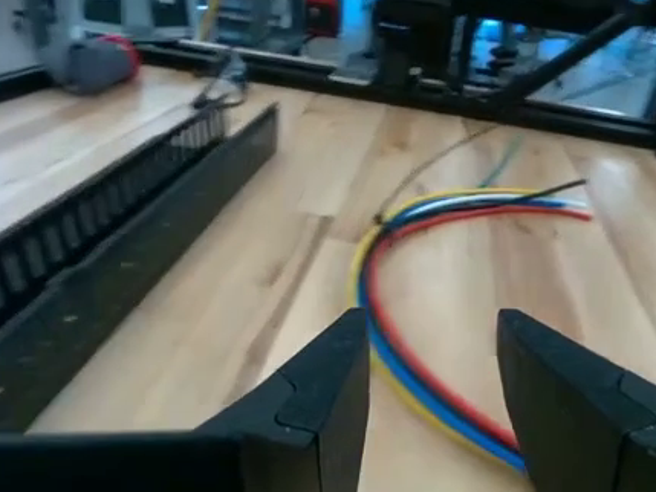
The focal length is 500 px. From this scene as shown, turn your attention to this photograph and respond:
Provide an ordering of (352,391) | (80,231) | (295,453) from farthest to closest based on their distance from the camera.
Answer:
1. (80,231)
2. (352,391)
3. (295,453)

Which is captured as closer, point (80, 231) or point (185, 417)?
point (185, 417)

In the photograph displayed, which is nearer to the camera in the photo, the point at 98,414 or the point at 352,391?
the point at 352,391

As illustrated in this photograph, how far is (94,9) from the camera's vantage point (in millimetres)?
2259

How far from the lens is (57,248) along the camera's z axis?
292 millimetres

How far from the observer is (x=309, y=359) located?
7.7 cm

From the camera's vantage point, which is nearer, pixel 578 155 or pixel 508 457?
pixel 508 457

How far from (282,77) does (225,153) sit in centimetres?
33.5

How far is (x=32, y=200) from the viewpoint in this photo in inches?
15.08

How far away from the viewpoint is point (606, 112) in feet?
2.019

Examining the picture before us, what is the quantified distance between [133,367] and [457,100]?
50.6cm

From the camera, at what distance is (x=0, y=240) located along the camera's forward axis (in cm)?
26.1

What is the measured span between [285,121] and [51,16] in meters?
2.697

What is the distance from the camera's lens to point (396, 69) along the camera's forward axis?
0.628 m

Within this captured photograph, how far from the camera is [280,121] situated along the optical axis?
0.556 metres

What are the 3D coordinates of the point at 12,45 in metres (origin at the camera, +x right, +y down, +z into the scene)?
(-2.013, -1.301, 3.465)

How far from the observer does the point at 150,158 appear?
37.0cm

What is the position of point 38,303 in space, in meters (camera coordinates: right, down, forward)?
(-0.115, 0.023, 0.214)

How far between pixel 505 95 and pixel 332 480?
611 millimetres

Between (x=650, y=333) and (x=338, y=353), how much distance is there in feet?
0.951

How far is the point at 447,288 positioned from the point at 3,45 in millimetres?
4010

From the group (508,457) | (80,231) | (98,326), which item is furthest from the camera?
(80,231)

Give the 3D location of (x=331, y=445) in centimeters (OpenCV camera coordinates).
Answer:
(0.1, 2.6, 6.4)
